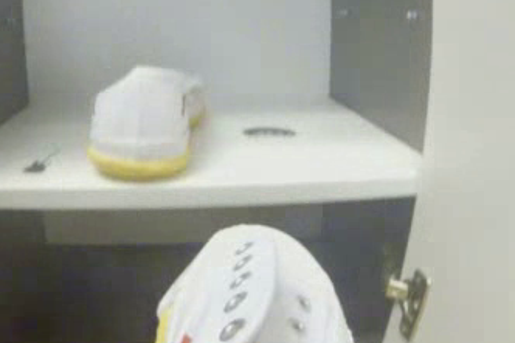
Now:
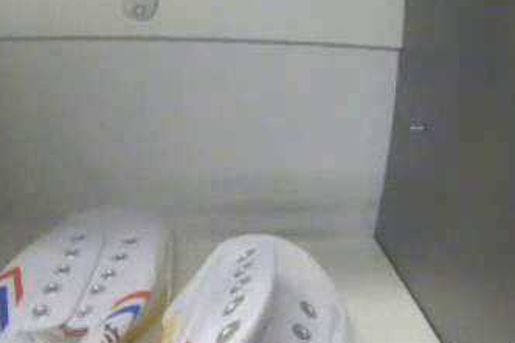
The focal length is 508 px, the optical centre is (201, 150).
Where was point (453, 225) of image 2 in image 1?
[371, 55]
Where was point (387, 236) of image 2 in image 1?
[337, 90]
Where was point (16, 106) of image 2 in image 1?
[83, 20]
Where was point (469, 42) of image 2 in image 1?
out of view
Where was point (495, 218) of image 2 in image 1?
[389, 36]
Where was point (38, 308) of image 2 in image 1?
[143, 98]
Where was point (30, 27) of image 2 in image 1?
out of view
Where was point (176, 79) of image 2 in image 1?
out of view
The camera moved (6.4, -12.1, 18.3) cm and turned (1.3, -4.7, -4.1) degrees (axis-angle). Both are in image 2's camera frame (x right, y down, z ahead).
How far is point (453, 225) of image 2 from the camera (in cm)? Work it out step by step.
Same point in image 1: (371, 55)
Lens distortion: too large to triangulate
Estimated depth ≈ 23.8 cm
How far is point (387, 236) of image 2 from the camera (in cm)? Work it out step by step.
Same point in image 1: (337, 90)
Lens distortion: too large to triangulate
Estimated depth ≈ 34.0 cm
